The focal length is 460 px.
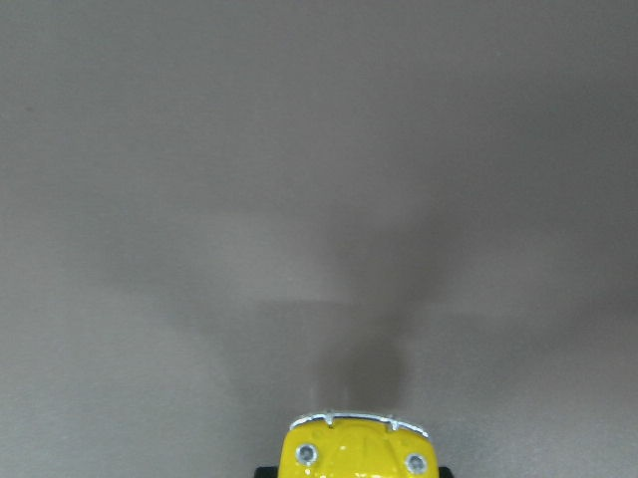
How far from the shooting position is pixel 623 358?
0.167 m

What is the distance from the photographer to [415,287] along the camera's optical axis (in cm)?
16.5

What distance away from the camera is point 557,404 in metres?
0.172

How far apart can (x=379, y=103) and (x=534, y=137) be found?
0.053 meters

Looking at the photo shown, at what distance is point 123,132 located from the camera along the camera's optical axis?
15.8 cm

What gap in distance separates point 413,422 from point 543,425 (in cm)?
4.9

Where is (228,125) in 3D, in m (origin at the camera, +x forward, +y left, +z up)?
(0.156, 0.030, 0.039)

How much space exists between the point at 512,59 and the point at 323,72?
6.1cm

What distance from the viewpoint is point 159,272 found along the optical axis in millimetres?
168

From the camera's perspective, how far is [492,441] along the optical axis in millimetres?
176

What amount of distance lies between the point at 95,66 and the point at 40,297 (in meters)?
0.086

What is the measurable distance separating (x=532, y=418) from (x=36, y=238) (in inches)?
7.67

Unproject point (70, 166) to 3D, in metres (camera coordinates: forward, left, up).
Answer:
(0.161, 0.087, 0.026)

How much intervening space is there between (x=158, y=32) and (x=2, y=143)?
0.068 metres

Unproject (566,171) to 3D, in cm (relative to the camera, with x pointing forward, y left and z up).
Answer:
(15.5, -8.3, 2.3)

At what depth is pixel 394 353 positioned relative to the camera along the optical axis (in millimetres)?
170

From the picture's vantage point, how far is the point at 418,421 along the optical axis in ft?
0.576

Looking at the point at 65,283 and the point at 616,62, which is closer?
the point at 616,62

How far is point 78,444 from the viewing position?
18.3 cm

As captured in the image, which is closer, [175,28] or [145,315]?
[175,28]
